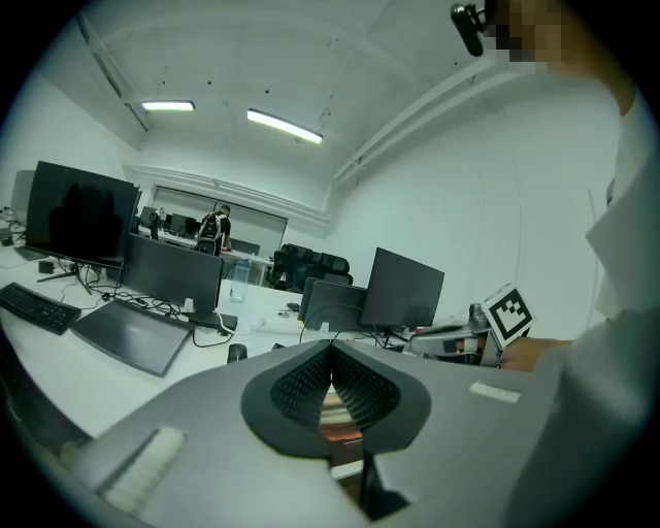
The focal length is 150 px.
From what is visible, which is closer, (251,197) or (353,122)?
(353,122)

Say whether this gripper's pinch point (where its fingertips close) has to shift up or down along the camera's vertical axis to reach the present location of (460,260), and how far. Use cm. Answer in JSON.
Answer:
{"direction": "up", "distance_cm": 7.6}

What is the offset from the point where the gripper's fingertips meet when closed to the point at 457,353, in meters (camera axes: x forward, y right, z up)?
(0.059, 0.178, -0.078)

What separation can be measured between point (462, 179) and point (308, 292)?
5.406 feet

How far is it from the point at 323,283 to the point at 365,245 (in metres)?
1.727

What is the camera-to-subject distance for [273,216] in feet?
11.354

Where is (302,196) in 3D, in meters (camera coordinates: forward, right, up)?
(3.339, -0.599, 1.518)

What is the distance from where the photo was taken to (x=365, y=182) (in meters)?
2.707

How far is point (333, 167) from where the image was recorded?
10.837 feet

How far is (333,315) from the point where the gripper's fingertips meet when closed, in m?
0.649

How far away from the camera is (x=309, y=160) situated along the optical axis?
3.225 meters

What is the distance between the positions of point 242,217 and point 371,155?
296.0 cm

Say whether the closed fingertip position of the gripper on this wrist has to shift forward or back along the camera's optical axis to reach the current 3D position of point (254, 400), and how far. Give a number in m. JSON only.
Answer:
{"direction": "back", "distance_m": 0.053}

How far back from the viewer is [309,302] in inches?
26.83

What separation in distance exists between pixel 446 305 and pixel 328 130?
3134mm

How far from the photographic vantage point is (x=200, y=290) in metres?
0.521

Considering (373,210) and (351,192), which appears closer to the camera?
(373,210)

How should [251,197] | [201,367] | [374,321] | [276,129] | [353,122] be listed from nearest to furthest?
1. [201,367]
2. [374,321]
3. [353,122]
4. [276,129]
5. [251,197]

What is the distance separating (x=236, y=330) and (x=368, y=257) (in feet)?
6.272

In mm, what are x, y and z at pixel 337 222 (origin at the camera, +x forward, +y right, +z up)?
(3400, 193, 918)

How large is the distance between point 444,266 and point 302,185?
10.565 feet

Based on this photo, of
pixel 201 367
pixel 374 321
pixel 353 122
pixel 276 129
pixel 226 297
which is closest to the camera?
pixel 201 367

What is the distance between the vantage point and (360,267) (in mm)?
2286

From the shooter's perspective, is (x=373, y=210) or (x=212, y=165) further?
(x=212, y=165)

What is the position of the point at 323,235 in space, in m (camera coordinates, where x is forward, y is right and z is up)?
(3.772, -0.143, 0.679)

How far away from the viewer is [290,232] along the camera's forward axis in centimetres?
352.7

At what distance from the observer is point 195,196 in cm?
281.8
